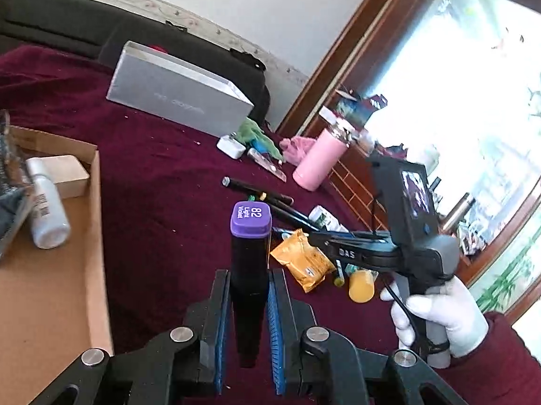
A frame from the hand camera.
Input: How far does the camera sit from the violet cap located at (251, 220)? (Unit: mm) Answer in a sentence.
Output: The depth of the violet cap located at (251, 220) is 98 mm.
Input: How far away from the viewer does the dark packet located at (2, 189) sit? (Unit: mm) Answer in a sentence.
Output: From the lens, the dark packet located at (2, 189) is about 161 mm away.
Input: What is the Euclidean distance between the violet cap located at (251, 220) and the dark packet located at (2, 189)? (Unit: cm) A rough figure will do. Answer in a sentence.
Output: The actual distance between the violet cap located at (251, 220) and the dark packet located at (2, 189) is close to 20 cm.
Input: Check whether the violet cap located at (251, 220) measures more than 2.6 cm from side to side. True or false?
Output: False.
